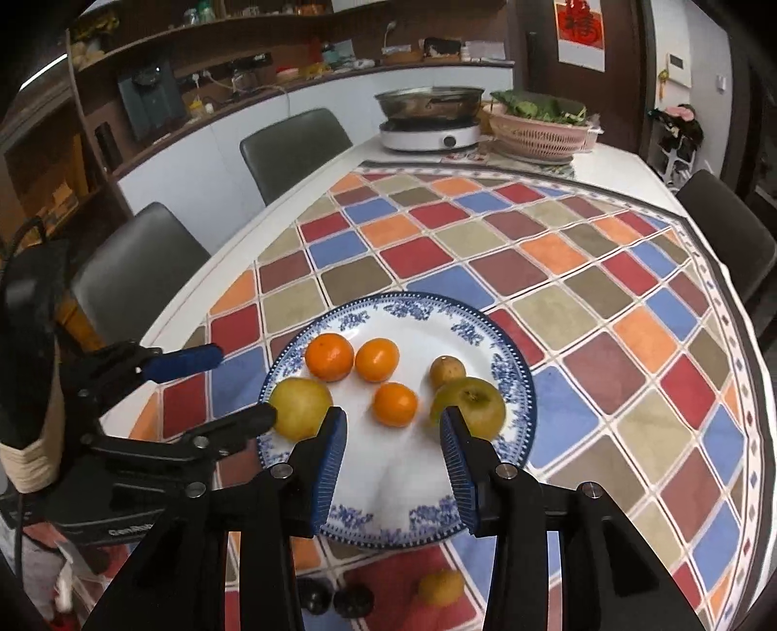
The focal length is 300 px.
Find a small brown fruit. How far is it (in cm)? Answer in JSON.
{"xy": [448, 370], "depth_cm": 21.1}
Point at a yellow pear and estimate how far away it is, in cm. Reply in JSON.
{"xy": [300, 408], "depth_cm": 18.8}
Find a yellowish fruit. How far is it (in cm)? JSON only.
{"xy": [441, 586], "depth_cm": 12.2}
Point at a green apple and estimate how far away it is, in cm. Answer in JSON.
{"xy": [474, 404], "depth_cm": 16.9}
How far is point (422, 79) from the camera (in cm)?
125.8
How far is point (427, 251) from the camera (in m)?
0.343
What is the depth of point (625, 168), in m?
0.511
